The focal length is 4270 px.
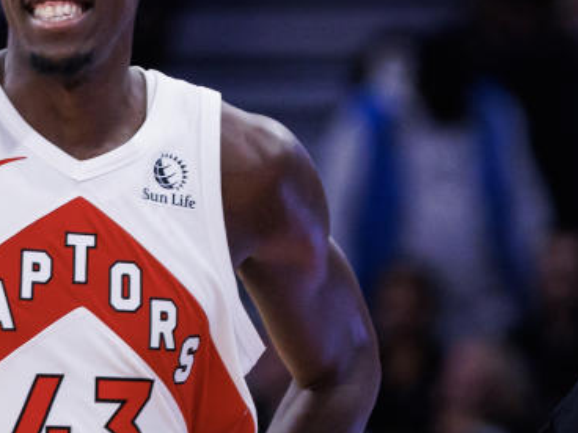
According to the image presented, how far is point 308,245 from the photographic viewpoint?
371 inches

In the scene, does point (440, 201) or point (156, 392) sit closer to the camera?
point (156, 392)

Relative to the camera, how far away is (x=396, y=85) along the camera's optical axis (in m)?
17.8

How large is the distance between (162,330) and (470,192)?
29.7 ft

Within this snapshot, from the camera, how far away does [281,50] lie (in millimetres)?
21797

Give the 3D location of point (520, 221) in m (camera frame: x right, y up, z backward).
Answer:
(0.95, -0.02, -17.55)

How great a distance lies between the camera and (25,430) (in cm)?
842

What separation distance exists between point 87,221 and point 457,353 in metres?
7.97

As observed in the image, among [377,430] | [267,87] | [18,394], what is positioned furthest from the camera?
[267,87]

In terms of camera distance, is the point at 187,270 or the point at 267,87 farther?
the point at 267,87

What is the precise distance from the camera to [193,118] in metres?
9.18

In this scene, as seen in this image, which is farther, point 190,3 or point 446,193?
point 190,3

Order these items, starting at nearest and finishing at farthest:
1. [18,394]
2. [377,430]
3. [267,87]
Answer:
[18,394] → [377,430] → [267,87]

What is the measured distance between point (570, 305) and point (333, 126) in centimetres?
344

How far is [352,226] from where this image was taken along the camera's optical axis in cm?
1759

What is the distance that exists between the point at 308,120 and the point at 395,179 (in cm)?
373

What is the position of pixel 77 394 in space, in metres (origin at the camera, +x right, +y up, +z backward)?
(-0.42, -0.35, -8.48)

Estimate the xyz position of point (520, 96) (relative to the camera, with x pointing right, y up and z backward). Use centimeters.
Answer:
(98, 51, -1811)

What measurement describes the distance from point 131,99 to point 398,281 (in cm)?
774

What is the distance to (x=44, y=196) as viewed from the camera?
28.3 ft

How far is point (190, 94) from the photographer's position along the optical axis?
930cm

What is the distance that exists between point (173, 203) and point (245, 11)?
44.2 ft

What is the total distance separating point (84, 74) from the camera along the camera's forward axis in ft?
29.0
